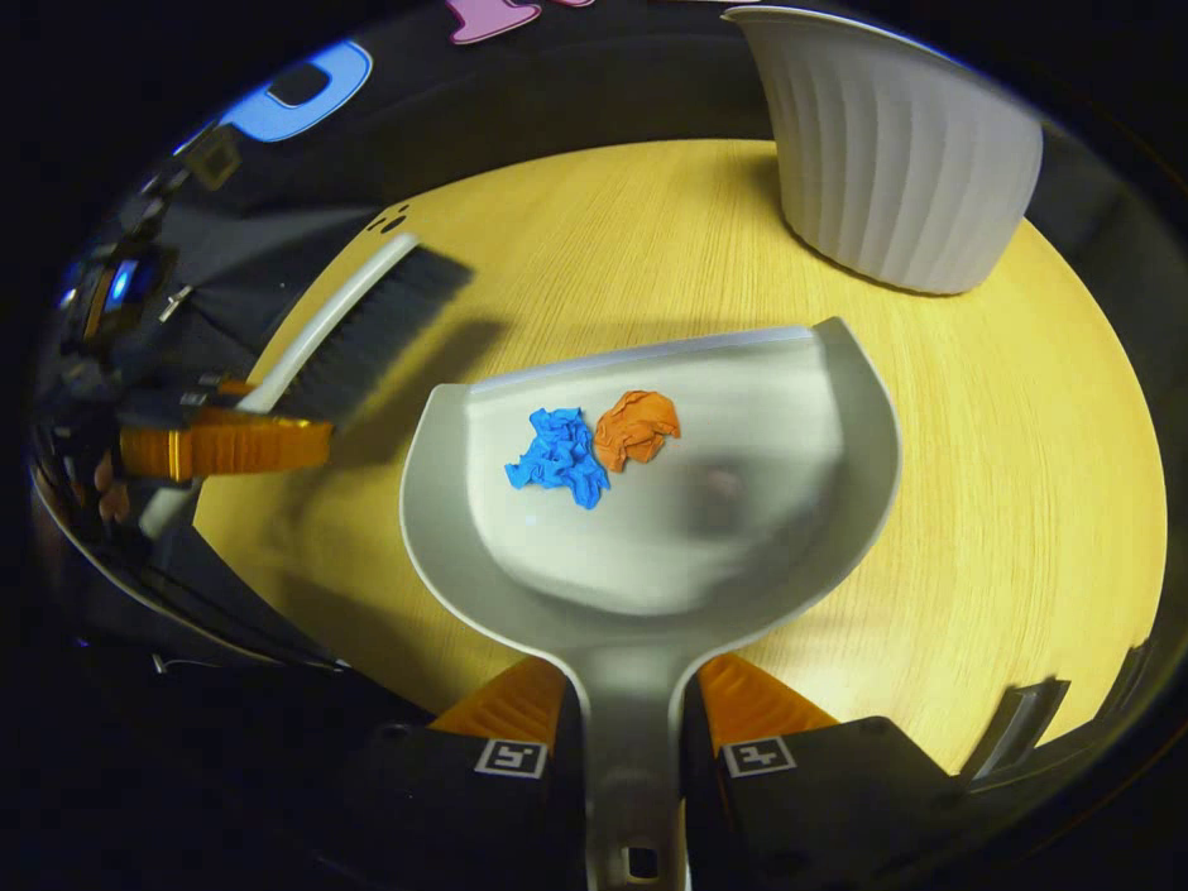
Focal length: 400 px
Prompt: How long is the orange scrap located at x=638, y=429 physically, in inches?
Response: 1.8

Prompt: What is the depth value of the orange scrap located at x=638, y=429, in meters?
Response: 0.179

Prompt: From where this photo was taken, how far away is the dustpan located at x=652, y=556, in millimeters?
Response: 162

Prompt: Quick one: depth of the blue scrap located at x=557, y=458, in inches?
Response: 7.3

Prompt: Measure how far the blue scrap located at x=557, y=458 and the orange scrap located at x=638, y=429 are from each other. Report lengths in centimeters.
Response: 4.1

